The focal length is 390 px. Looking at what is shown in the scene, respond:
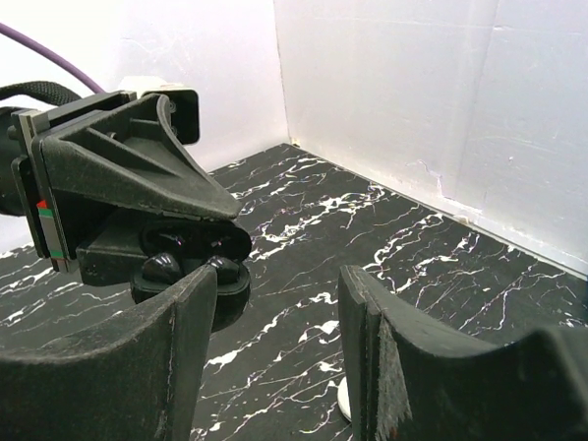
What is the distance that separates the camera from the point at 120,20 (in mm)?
574

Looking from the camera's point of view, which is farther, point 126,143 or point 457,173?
point 457,173

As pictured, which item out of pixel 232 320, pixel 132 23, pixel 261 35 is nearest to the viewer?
pixel 232 320

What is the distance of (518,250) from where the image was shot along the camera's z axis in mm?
471

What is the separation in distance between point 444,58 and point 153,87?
15.34 inches

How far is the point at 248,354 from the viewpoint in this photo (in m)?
0.38

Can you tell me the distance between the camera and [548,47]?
0.40 metres

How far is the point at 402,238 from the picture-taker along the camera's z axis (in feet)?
1.67

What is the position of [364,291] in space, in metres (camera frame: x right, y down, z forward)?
(0.020, 0.020, 0.109)

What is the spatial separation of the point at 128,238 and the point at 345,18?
0.55m

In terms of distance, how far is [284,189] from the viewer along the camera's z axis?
646mm

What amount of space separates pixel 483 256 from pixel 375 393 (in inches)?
17.22

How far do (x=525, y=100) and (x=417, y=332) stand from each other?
1.512 ft

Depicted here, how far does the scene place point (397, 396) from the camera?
6.9cm

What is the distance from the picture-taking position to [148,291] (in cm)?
15.2

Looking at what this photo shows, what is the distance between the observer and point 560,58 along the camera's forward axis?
0.40 meters

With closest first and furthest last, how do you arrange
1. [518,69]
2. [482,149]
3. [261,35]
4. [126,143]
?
[126,143] < [518,69] < [482,149] < [261,35]

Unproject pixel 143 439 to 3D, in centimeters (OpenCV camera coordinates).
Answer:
(-2.9, 4.2, 7.3)

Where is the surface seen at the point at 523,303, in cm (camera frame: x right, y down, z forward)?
(24.2, 8.8, 40.1)

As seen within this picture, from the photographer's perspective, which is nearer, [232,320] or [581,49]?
[232,320]

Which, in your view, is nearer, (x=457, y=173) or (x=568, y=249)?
(x=568, y=249)

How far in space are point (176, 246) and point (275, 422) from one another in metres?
0.22

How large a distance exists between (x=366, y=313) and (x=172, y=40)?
0.66 meters
